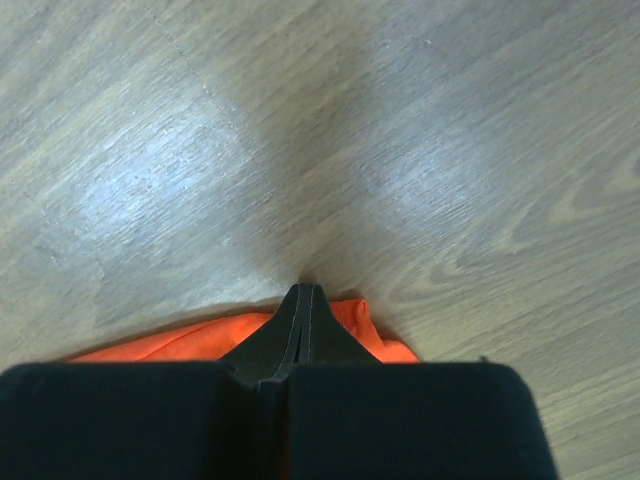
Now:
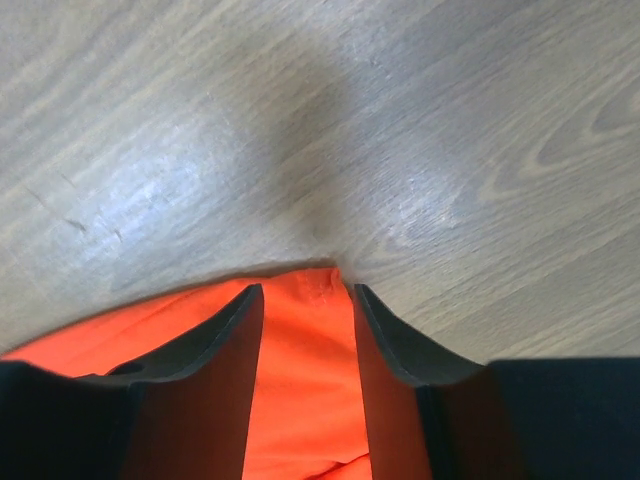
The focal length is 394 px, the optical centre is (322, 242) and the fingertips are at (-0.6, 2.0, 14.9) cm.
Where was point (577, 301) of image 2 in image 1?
out of view
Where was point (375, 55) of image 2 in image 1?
[430, 32]
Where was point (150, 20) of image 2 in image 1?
out of view
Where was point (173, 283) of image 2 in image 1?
[170, 318]
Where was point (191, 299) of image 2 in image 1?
[198, 336]
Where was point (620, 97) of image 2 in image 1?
out of view
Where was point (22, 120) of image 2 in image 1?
out of view
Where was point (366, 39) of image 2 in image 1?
[419, 9]
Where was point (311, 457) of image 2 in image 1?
out of view
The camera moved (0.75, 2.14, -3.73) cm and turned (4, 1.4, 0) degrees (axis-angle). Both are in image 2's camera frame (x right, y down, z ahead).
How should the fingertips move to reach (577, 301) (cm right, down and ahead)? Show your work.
In image 1: out of view, so can't triangulate
Depth ≈ 20.5 cm
Right of the camera = (x - centre x) · depth / focal length = (577 - 322) · 20.5 / 394 = 13.3 cm
Down from the camera = (y - centre y) · depth / focal length = (301 - 242) · 20.5 / 394 = 3.1 cm
From the fingertips = (right, down, depth) - fingertips = (13.3, 3.1, 20.5) - (-0.6, 2.0, 14.9) = (13.9, 1.1, 5.6) cm
If I closed now, would that point be between the fingertips? no
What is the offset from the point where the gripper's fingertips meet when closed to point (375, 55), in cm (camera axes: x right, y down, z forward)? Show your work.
In image 1: (430, 32)
Lens distortion: small
Corrected for the turn = (430, 32) rotated by (-4, -1.4, 0) degrees = (416, 67)
Shift in x = 416 - 375 = 41 px
Pixels from centre = 416 - 322 = 94 px
Depth = (focal length · move right - pixels from centre · move ahead) / shift = (394 · 0.75 - 94 · (-3.73)) / 41 = (295.5 - (-350.62)) / 41 = 646.12 / 41 = 15.8 cm
Right of the camera = (x - centre x) · depth / focal length = (375 - 322) · 15.8 / 394 = 2.1 cm
Down from the camera = (y - centre y) · depth / focal length = (55 - 242) · 15.8 / 394 = -7.5 cm
From the fingertips = (right, down, depth) - fingertips = (2.1, -7.5, 15.8) - (-0.6, 2.0, 14.9) = (2.7, -9.5, 0.9) cm
If I closed now, would that point be between the fingertips? no
